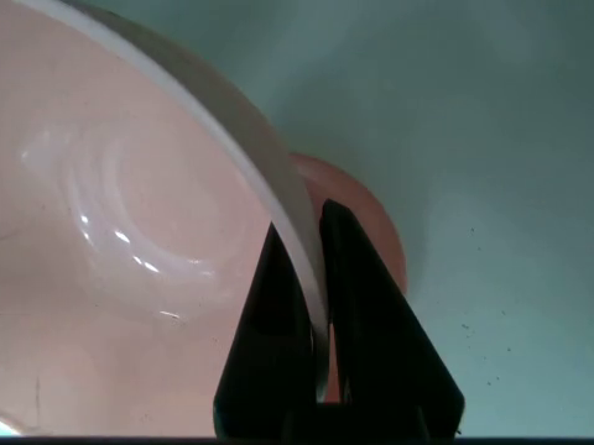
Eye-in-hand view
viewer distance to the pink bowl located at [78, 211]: 15.2 centimeters
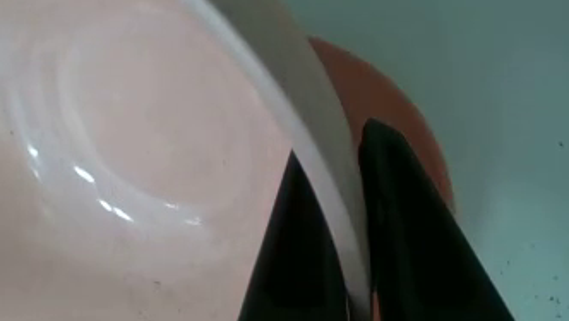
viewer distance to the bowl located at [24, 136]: 16.1 centimeters
